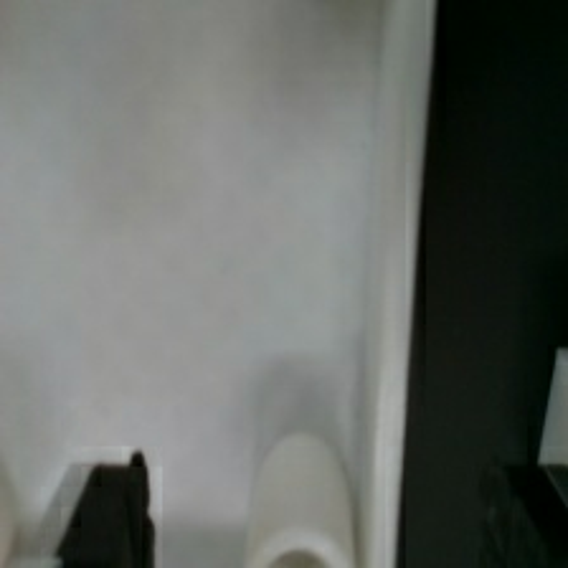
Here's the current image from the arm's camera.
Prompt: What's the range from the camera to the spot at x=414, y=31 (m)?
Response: about 0.105 m

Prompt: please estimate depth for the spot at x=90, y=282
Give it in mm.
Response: about 122 mm

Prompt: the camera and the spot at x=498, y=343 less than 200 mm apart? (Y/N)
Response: Y

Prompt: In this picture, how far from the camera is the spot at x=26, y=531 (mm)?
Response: about 138 mm

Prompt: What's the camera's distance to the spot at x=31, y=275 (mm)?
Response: about 122 mm

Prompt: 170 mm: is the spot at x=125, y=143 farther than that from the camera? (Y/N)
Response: N

